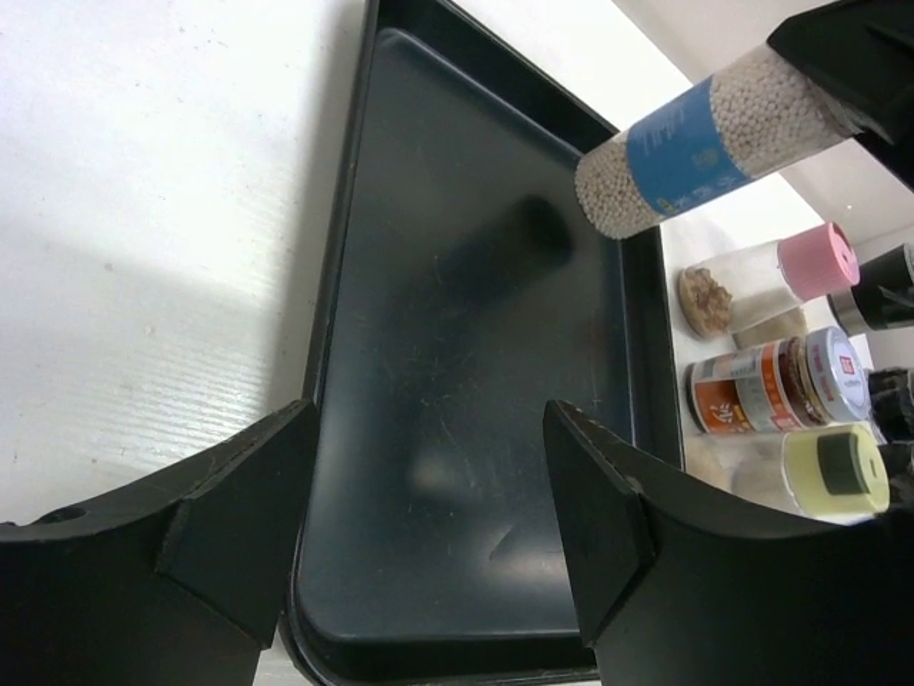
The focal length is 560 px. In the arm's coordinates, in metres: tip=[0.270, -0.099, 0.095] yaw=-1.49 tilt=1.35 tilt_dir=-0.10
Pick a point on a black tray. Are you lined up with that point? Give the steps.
Black tray: pixel (477, 303)
Going straight down, the gripper lands at: (297, 463)
Gap right in the picture: about 0.088 m
Gap up in the picture: about 0.094 m
Picture right, in the arm's axes = (cos(yaw), sin(yaw)) = (cos(-1.49), sin(-1.49)) = (0.081, -0.997)
Picture up, in the arm's axes = (-sin(yaw), cos(yaw)) = (0.997, 0.081)
Move = gap right * picture right + gap up * picture up = 0.088 * (0.081, -0.997) + 0.094 * (0.997, 0.081) = (0.101, -0.080) m
Target = tip + move = (0.270, -0.099) + (0.101, -0.080) = (0.371, -0.179) m
Length of the move = sqrt(0.101^2 + (-0.080)^2) = 0.129 m
Lined up (within 0.02 m)? 0.129 >= 0.02, so no
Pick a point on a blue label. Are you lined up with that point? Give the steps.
Blue label: pixel (680, 165)
Going straight down, the gripper lands at: (297, 463)
Gap right in the picture: about 0.157 m
Gap up in the picture: about 0.164 m
Picture right, in the arm's axes = (cos(yaw), sin(yaw)) = (cos(-1.49), sin(-1.49)) = (0.081, -0.997)
Picture up, in the arm's axes = (-sin(yaw), cos(yaw)) = (0.997, 0.081)
Move = gap right * picture right + gap up * picture up = 0.157 * (0.081, -0.997) + 0.164 * (0.997, 0.081) = (0.176, -0.143) m
Target = tip + move = (0.270, -0.099) + (0.176, -0.143) = (0.446, -0.242) m
Length of the move = sqrt(0.176^2 + (-0.143)^2) = 0.227 m
Lined up (within 0.02 m)? 0.227 >= 0.02, so no
